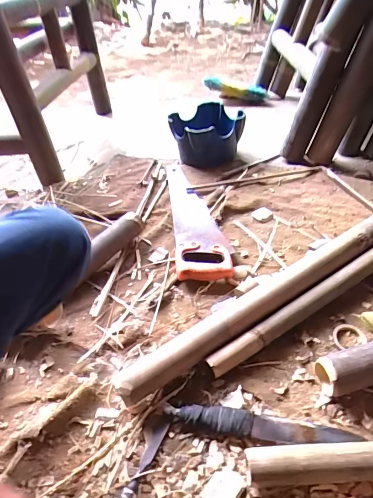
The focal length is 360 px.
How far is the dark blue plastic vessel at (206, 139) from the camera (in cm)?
104.3
